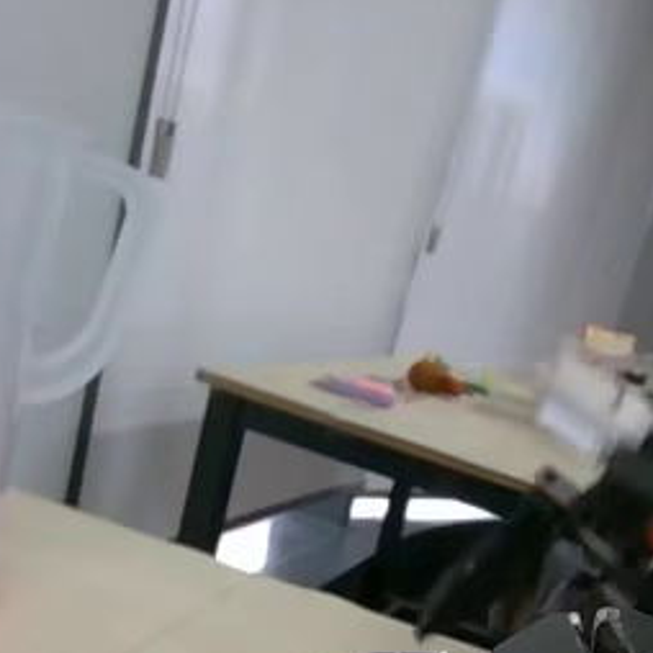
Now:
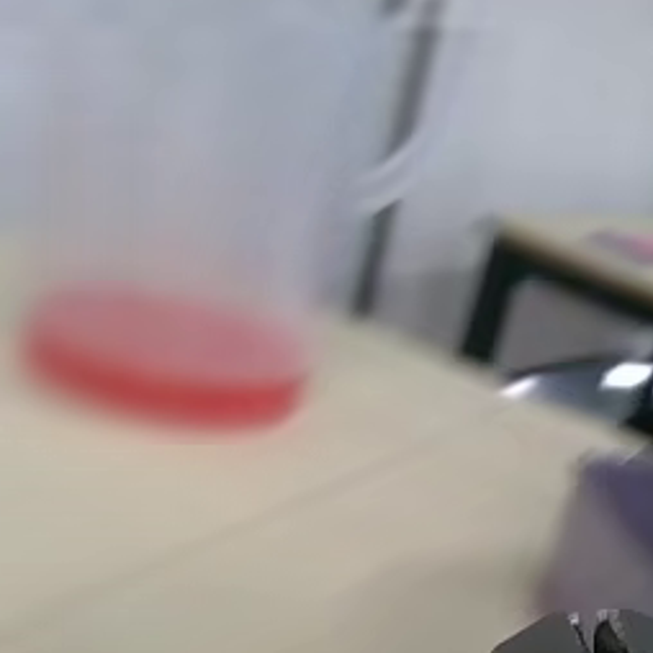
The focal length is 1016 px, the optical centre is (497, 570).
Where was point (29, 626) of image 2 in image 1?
out of view
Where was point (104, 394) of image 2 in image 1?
out of view
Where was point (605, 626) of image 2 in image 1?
on the gripper
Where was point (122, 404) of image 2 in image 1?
out of view
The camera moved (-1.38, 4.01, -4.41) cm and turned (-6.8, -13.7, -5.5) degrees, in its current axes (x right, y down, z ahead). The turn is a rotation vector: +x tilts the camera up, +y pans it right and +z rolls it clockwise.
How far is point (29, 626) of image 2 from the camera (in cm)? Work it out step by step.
Match in image 1: out of view, so can't triangulate
Estimated depth ≈ 36.6 cm
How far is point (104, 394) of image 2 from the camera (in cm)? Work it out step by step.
Match in image 1: out of view, so can't triangulate
Estimated depth ≈ 53.0 cm
